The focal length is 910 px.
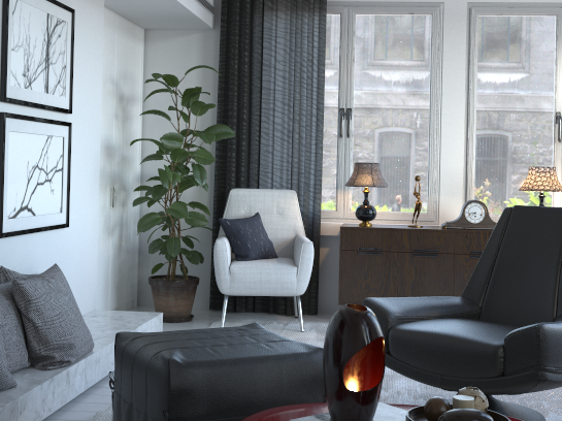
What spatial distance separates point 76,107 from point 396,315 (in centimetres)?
210

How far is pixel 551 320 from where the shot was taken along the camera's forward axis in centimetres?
359

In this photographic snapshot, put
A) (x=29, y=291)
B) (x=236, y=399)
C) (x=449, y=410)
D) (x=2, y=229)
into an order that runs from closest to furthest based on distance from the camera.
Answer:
(x=449, y=410)
(x=236, y=399)
(x=29, y=291)
(x=2, y=229)

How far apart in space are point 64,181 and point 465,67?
9.24 ft

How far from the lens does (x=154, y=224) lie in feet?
17.9

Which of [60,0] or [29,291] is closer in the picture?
[29,291]

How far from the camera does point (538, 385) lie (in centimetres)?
308

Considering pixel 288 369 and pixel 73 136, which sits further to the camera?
pixel 73 136

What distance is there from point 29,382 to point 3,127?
108cm

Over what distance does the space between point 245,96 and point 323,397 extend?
3322 mm

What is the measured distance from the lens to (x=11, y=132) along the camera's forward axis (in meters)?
3.89

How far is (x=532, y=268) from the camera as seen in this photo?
373 centimetres

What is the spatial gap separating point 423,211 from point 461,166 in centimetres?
39

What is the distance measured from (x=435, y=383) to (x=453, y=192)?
281cm

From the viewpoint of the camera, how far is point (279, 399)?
2.90 m

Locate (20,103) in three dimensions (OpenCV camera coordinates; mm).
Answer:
(-1123, -461, 3955)

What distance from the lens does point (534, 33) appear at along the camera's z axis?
5.92 metres

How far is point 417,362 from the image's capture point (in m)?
3.41

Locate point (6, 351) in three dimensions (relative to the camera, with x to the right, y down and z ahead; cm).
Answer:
(-102, 52, 346)

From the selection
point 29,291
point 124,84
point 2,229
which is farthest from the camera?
point 124,84

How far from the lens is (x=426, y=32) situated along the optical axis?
6007 millimetres

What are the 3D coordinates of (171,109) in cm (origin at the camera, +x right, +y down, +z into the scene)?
(-69, -64, 580)
